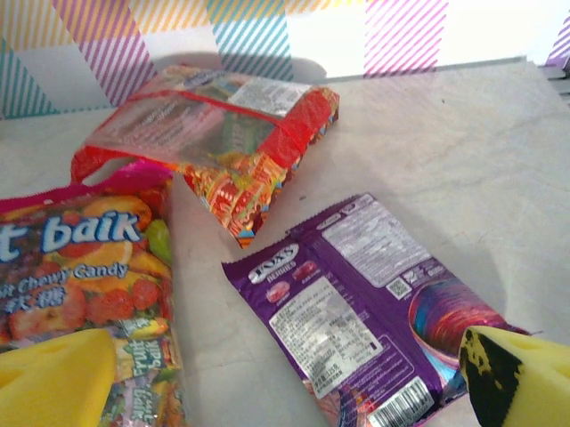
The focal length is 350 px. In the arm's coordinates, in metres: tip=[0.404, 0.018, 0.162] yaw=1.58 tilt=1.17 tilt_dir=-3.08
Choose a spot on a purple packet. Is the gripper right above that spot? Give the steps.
Purple packet: at (357, 302)
Going straight down, the gripper lands: below the image
Error right in the image ≈ 0.032 m
Error up in the image ≈ 0.068 m
Image right, in the arm's axes = (cos(yaw), sin(yaw)) = (cos(1.58), sin(1.58)) = (-0.009, 1.000)
Image up, in the arm's axes = (-sin(yaw), cos(yaw)) = (-1.000, -0.009)
Move = error right * image right + error up * image up = 0.032 * (-0.009, 1.000) + 0.068 * (-1.000, -0.009) = (-0.068, 0.031) m
Goal = tip + move = (0.404, 0.018) + (-0.068, 0.031) = (0.336, 0.049) m
Distance to move = sqrt((-0.068)^2 + 0.031^2) = 0.075 m
Lined up (within 0.02 m)? 0.075 >= 0.02, so no
